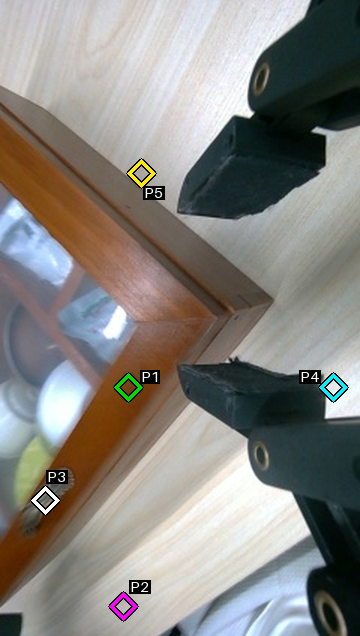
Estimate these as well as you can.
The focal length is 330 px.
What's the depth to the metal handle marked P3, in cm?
Around 14.9 centimeters.
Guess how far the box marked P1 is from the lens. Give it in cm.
About 11.8 centimeters.
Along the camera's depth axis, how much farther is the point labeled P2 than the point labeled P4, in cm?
Approximately 8.5 centimeters.
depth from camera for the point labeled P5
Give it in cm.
About 17.8 centimeters.
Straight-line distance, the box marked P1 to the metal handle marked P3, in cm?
Close to 7.9 centimeters.
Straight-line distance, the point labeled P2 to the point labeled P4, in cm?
About 21.9 centimeters.
